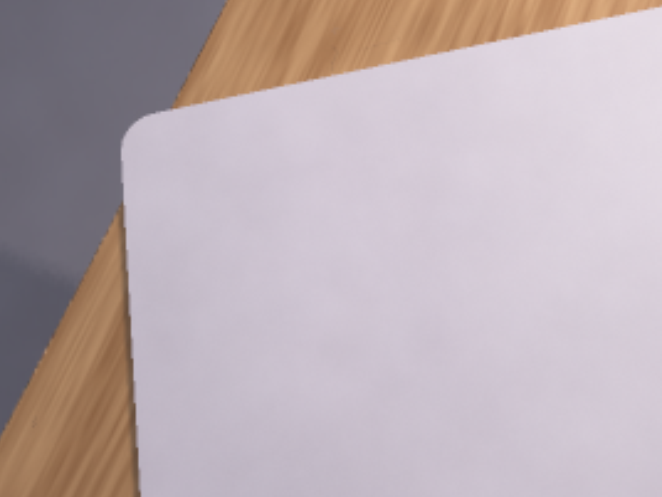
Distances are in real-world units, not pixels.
Tell me the distance between point (119, 327) and point (302, 243).
Answer: 0.076m
What's the z-distance of point (13, 97) from the camera?
Answer: 1.099m
Camera distance of point (72, 342)?
Answer: 0.278m
Estimate how far point (265, 117) lies from point (72, 342) in the physical scene.
Answer: 0.115m
I want to know how far point (119, 327) is from the camera.
Answer: 0.277m
What's the distance to point (20, 40) from the camera position?
Answer: 1.132m
